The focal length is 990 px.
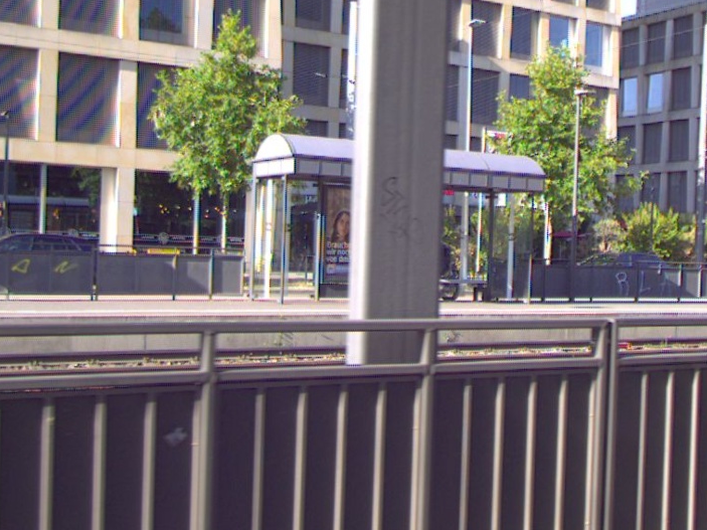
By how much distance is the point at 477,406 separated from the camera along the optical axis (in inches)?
122

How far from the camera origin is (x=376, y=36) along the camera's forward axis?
3.05m

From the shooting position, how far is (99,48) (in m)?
35.2

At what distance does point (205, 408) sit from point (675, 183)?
71.9 meters

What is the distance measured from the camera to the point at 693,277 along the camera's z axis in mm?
24668

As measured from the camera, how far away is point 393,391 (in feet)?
9.82

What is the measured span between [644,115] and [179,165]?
54261 mm

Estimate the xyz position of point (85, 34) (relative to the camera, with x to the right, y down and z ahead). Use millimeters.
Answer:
(-9309, -7710, 34878)

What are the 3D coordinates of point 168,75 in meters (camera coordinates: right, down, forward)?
(-5.67, -5.58, 30.67)

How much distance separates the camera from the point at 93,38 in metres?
35.0

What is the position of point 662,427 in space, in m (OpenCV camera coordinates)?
(1.10, 0.56, 3.49)

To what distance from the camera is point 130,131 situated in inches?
1415

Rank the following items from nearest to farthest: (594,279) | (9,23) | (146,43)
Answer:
(594,279)
(9,23)
(146,43)

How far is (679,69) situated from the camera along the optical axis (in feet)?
240

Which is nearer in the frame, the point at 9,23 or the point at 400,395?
the point at 400,395

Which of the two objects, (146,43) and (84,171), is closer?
(146,43)

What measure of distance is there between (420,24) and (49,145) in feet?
109

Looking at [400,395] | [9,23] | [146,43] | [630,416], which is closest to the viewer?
[400,395]

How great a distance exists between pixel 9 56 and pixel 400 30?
3371 cm

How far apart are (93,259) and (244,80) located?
14.1 m

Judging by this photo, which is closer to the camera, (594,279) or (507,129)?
(594,279)

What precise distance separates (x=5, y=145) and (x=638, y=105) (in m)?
55.5

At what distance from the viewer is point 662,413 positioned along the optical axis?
3.51 metres
